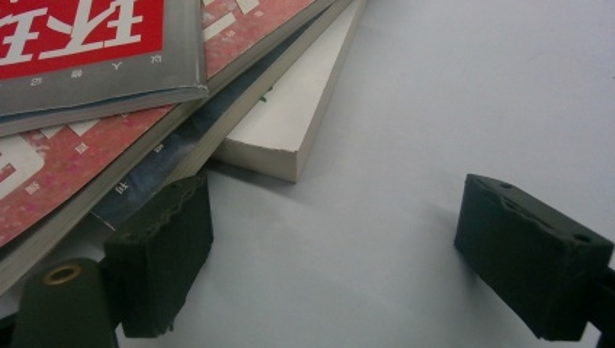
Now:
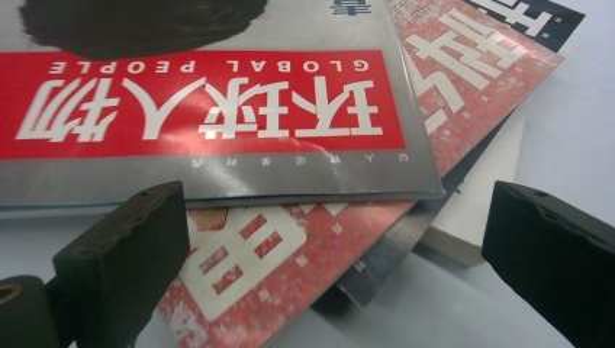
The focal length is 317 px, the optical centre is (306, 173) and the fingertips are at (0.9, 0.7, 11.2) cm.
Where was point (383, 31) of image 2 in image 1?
out of view
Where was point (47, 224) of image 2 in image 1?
out of view
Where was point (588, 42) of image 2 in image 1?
out of view
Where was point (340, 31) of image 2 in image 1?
out of view
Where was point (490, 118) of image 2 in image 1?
[286, 12]
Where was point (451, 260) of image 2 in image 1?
[276, 178]
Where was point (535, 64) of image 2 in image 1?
out of view
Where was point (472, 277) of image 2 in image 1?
[298, 192]
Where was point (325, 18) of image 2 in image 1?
out of view
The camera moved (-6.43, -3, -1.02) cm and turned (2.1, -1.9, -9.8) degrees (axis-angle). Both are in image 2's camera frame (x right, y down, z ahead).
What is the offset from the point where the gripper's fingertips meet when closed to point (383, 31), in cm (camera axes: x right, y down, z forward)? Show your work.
In image 1: out of view, so can't triangulate
Depth by eye ≈ 13.4 cm
Right of the camera = (x - centre x) × depth / focal length = (383 - 306) × 13.4 / 317 = 3.3 cm
Down from the camera = (y - centre y) × depth / focal length = (31 - 173) × 13.4 / 317 = -6.0 cm
From the fingertips = (right, down, depth) - fingertips = (3.3, -6.0, 13.4) - (0.9, 0.7, 11.2) = (2.4, -6.7, 2.2) cm
Would closing now pinch that exact spot? no
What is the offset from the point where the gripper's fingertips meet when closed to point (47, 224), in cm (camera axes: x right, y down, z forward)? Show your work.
In image 1: out of view, so can't triangulate
Depth by eye ≈ 12.2 cm
Right of the camera = (x - centre x) × depth / focal length = (47 - 306) × 12.2 / 317 = -10.0 cm
Down from the camera = (y - centre y) × depth / focal length = (224 - 173) × 12.2 / 317 = 2.0 cm
From the fingertips = (right, down, depth) - fingertips = (-10.0, 2.0, 12.2) - (0.9, 0.7, 11.2) = (-10.9, 1.3, 1.0) cm
Would closing now pinch that exact spot? no
